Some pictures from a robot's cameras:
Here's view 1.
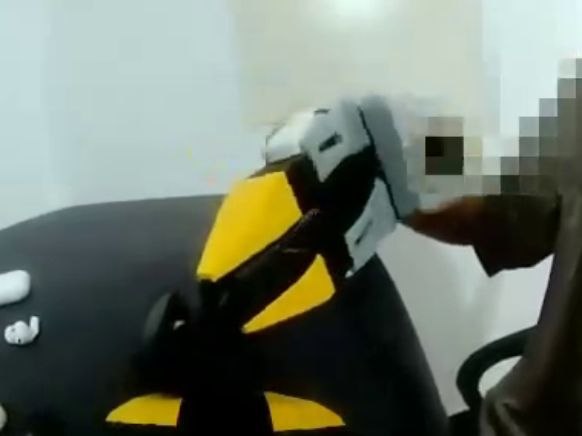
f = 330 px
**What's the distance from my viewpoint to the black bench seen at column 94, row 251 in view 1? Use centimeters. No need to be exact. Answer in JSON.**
{"result_cm": 33}

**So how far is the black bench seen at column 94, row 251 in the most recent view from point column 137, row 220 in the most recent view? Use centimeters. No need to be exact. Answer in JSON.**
{"result_cm": 16}

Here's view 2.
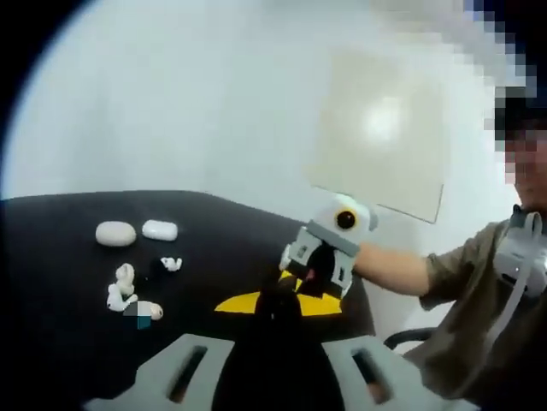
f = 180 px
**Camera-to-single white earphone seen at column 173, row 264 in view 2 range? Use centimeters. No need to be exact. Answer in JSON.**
{"result_cm": 17}

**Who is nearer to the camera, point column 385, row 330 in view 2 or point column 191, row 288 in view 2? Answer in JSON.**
{"result": "point column 191, row 288 in view 2"}

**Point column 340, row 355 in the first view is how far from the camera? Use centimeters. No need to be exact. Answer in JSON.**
{"result_cm": 16}

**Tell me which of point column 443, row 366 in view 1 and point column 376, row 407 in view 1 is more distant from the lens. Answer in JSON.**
{"result": "point column 443, row 366 in view 1"}

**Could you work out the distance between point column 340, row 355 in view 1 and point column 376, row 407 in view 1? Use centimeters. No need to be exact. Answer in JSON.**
{"result_cm": 4}

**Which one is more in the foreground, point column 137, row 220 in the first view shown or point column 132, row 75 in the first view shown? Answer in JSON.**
{"result": "point column 137, row 220 in the first view shown"}

